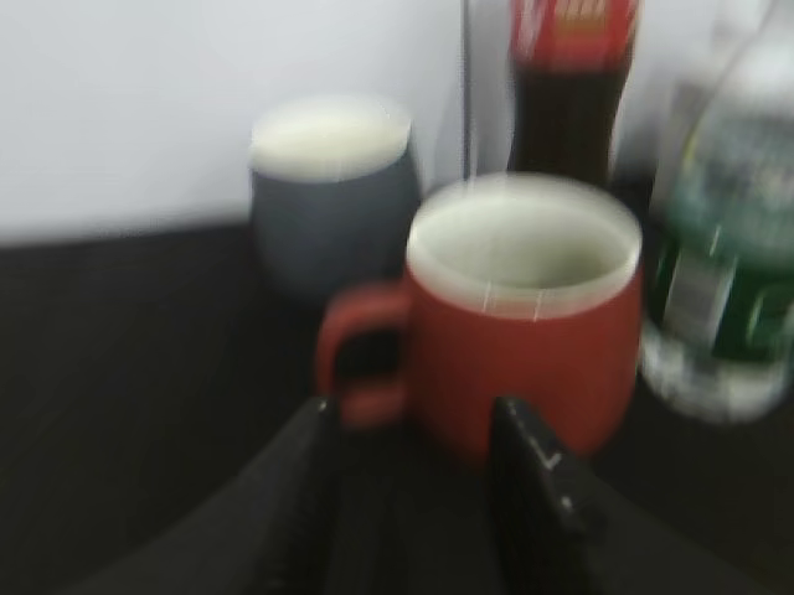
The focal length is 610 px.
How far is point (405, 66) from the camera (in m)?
0.38
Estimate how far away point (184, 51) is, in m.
0.36
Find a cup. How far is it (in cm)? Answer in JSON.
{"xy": [527, 322], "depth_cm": 17.9}
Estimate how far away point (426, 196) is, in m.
0.43
